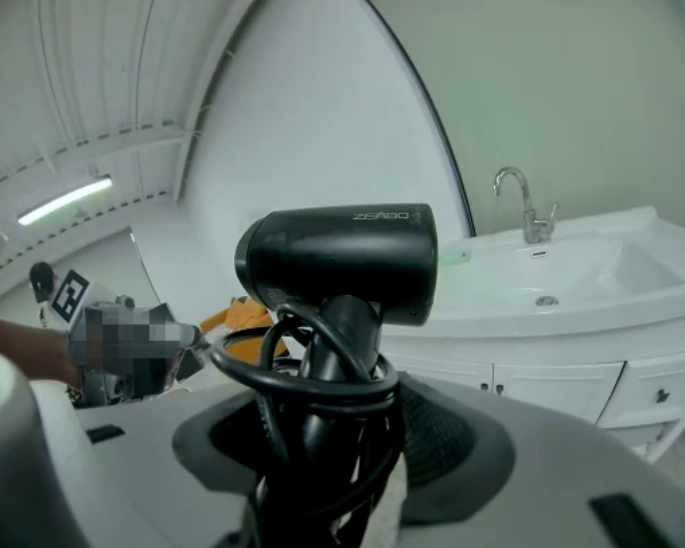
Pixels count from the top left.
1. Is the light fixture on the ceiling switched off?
No, the ceiling light fixture is switched on.
2. What's the straight distance from the spot at <234, 284> over to the black hair dryer @ <337, 260>?
Roughly 2.904 m.
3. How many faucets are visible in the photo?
One faucet
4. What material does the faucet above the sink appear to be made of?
Shiny metal
